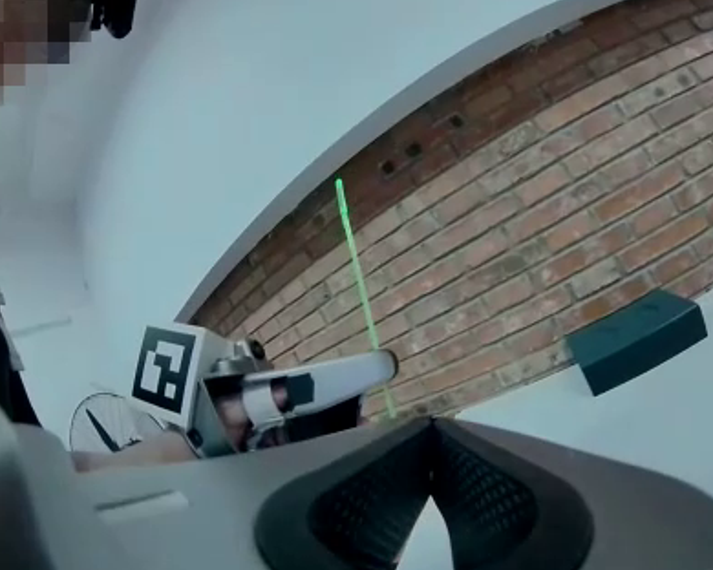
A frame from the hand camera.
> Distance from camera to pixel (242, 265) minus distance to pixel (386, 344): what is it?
0.251 metres
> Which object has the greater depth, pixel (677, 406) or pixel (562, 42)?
pixel (562, 42)
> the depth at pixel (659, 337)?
0.274 metres
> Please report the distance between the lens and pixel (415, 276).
0.649 metres
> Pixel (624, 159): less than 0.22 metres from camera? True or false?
false
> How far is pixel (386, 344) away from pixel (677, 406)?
0.631 metres
